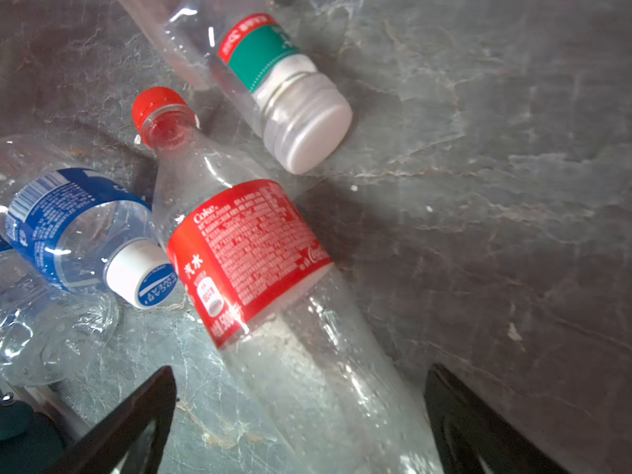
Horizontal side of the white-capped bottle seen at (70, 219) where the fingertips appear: right
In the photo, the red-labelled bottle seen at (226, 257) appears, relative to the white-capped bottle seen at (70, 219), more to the right.
